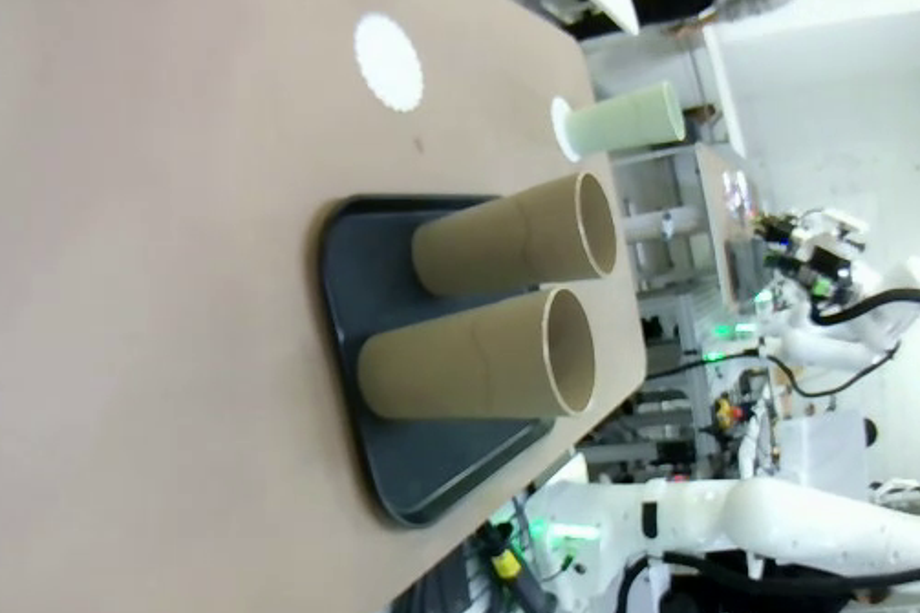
the tan cup located at column 509, row 359 broader than 4 inches
Answer yes or no.
=> No.
Depth check: which is nearer the camera, the tan cup located at column 509, row 359 or the black tray located at column 423, row 463?
=> tan cup
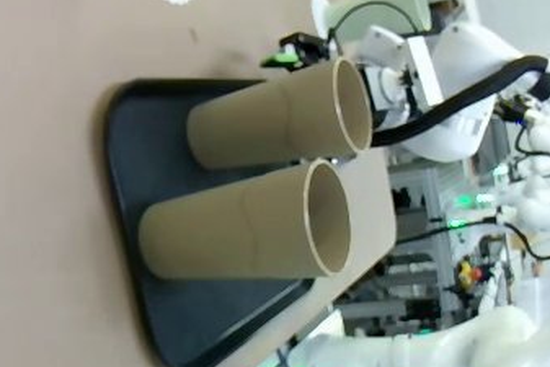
Depth check: which is nearer the camera, the black tray located at column 195, row 320 or the tan cup located at column 275, row 225?
=> tan cup
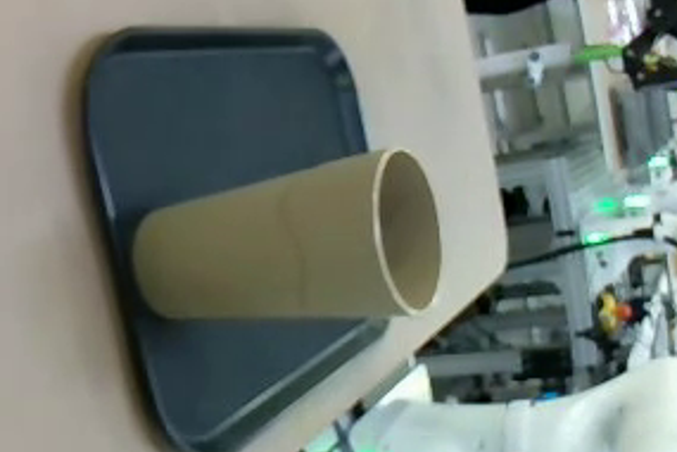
Depth check: which is nearer the camera, the black tray located at column 193, row 110 or the tan cup located at column 331, row 241?
=> tan cup
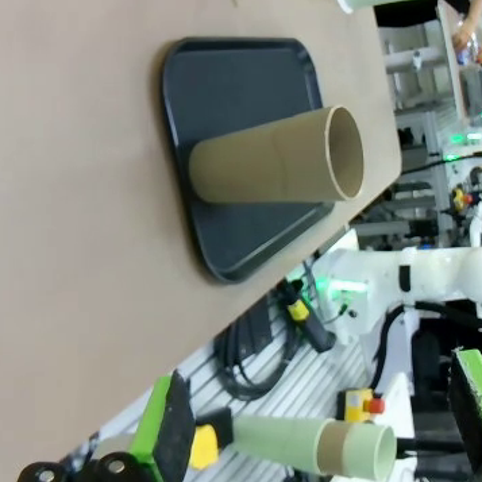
Depth check: which is nearer the camera, the black tray located at column 227, row 87 or the tan cup located at column 301, row 158?
=> tan cup
